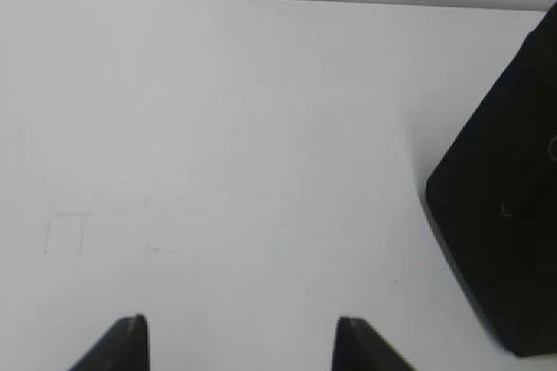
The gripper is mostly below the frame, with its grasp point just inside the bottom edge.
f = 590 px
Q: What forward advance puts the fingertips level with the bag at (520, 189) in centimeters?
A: Looks like 24.9 cm.
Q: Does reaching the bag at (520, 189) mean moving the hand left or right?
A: I'm going with right.
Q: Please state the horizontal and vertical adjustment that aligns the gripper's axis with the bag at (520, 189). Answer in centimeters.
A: Move the gripper 17.6 cm right and 4.9 cm down.
